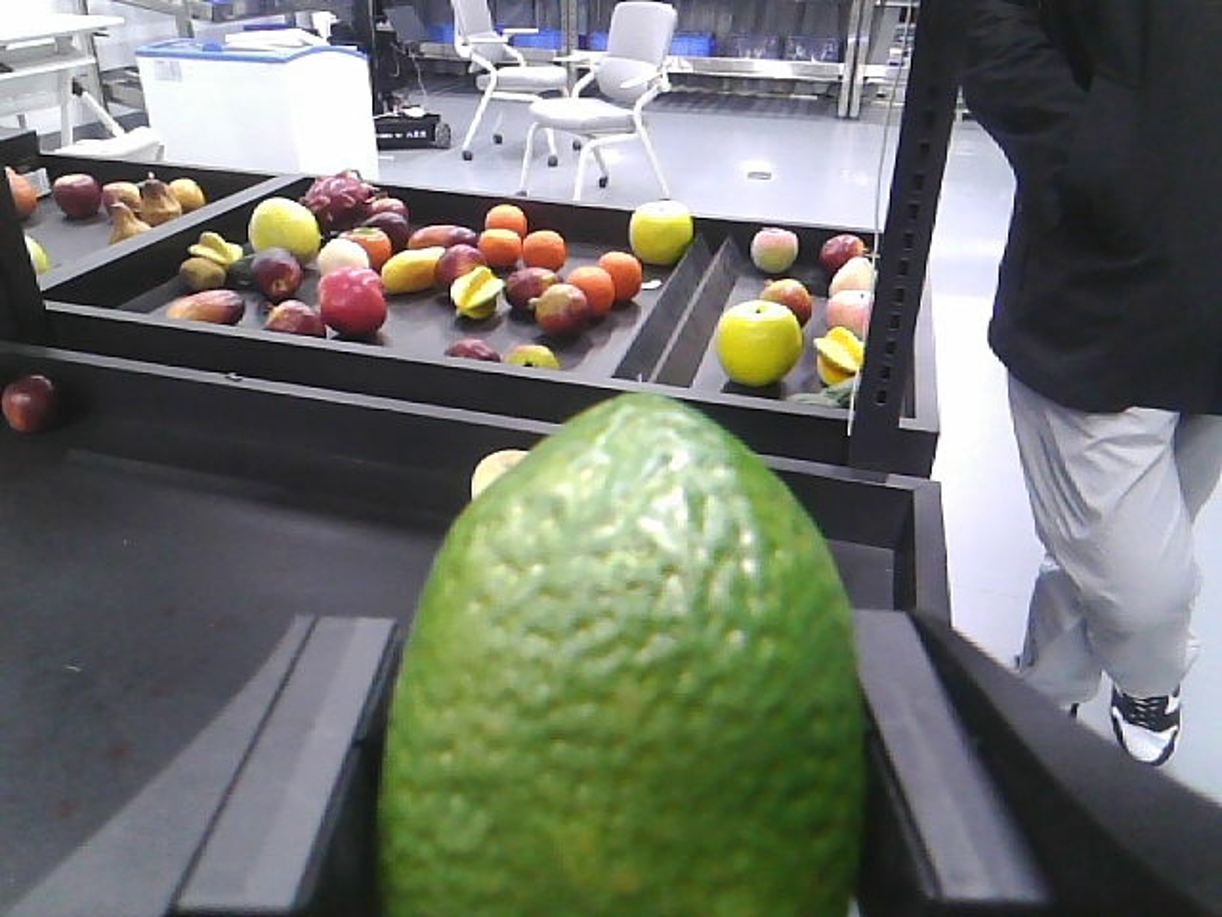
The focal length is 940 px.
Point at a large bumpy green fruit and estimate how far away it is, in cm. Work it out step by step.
Position in the image: (632, 650)
Opposite edges: (403, 654), (854, 654)
Size in pixels = 854 - 403 = 451 px
Real size ≈ 4.7 cm
Depth = focal length · real size / size in pixels = 940 · 4.7 / 451 = 9.8 cm
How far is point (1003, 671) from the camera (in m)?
0.10
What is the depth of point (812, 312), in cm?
144.5
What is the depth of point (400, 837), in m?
0.09
